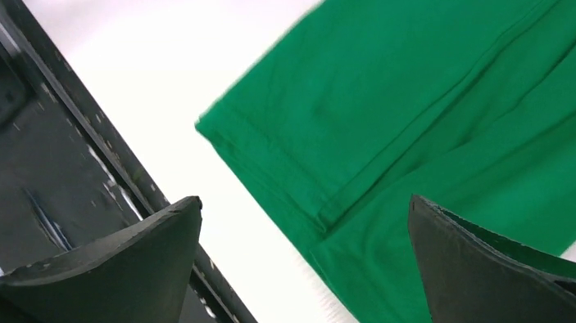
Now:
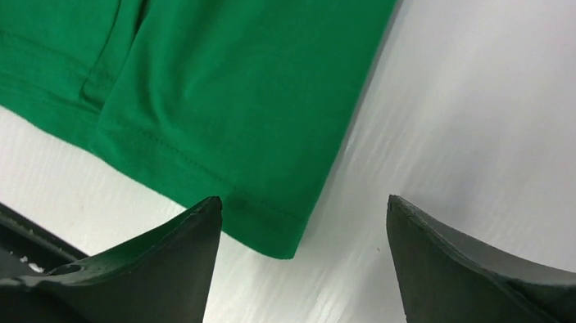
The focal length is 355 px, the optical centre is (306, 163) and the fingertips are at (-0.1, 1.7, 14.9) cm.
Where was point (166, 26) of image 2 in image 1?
[402, 199]
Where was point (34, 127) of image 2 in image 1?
[267, 216]
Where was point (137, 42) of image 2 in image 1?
[377, 201]
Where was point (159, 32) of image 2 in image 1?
[393, 200]
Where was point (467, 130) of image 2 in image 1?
out of view
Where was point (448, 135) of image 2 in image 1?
out of view
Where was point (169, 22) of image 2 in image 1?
[405, 198]
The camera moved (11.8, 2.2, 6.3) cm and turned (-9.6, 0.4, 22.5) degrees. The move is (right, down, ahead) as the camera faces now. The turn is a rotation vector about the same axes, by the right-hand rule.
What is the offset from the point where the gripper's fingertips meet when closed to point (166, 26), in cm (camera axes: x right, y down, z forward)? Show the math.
Same point in image 1: (402, 199)
Lens distortion: small
With the camera's turn undone = (402, 199) rotated by (9.6, -0.4, -22.5) degrees = (395, 102)
Parallax in x = 395 − 166 = 229 px
Pixels from centre = 395 − 306 = 89 px
Depth = (focal length × move right − pixels from centre × move ahead) / parallax = (355 × 11.8 − 89 × 6.3) / 229 = (4189 − 560.7) / 229 = 3628.3 / 229 = 15.8 cm
Right of the camera = (x − centre x) × depth / focal length = (166 − 306) × 15.8 / 355 = -6.2 cm
Down from the camera = (y − centre y) × depth / focal length = (26 − 163) × 15.8 / 355 = -6.1 cm
From the fingertips = (right, down, depth) − fingertips = (-6.2, -6.1, 15.8) − (-0.1, 1.7, 14.9) = (-6.1, -7.8, 0.9) cm
If I closed now, would that point be between the fingertips? no
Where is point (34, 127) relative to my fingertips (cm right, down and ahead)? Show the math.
Same point in image 1: (267, 216)
Lens distortion: small
With the camera's turn undone = (267, 216) rotated by (9.6, -0.4, -22.5) degrees = (277, 169)
Parallax in x = 277 − 34 = 243 px
Pixels from centre = 277 − 306 = -29 px
Depth = (focal length × move right − pixels from centre × move ahead) / parallax = (355 × 11.8 − (-29) × 6.3) / 243 = (4189 − (-182.7)) / 243 = 4371.7 / 243 = 18.0 cm
Right of the camera ≈ -14.0 cm
Down from the camera ≈ -1.8 cm
From the fingertips = (right, down, depth) − fingertips = (-14.0, -1.8, 18.0) − (-0.1, 1.7, 14.9) = (-13.9, -3.5, 3.1) cm
If I closed now, would that point be between the fingertips? no
